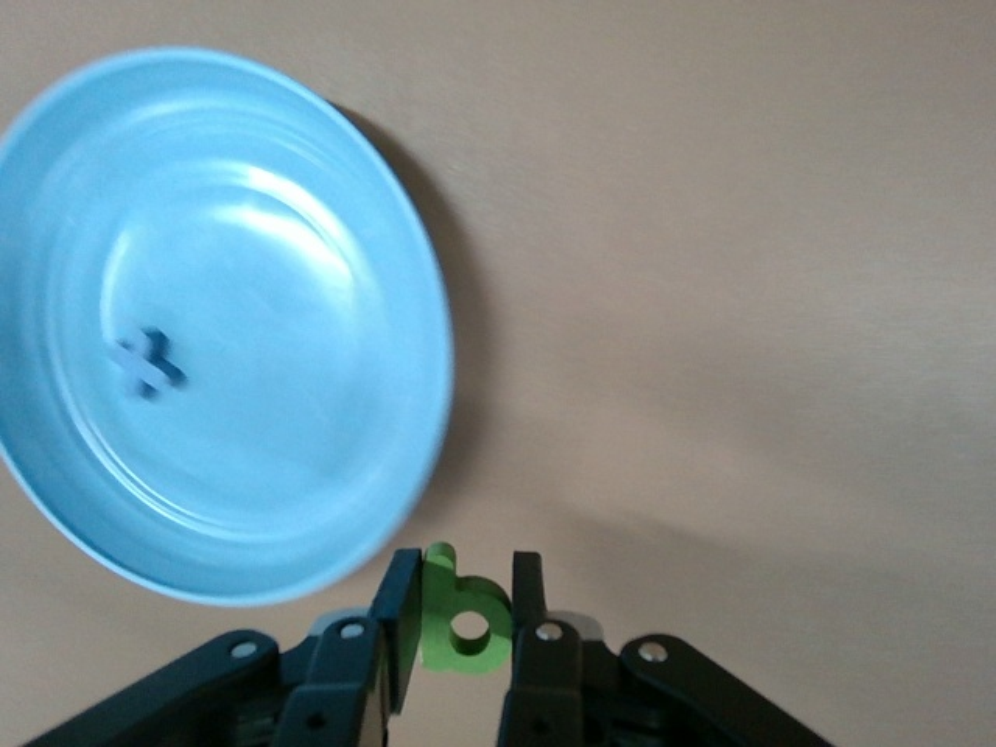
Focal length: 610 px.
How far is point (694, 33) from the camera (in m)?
0.189
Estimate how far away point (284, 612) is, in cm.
25.7
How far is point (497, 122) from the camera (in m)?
0.205
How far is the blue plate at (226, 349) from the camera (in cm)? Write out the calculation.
Actual size ≈ 19.4 cm
Opposite edges: (226, 55), (226, 604)
Size in the image = 604 - 55 = 549 px
Distance = focal length × actual size / size in the image = 610 × 19.4 / 549 = 21.6 cm
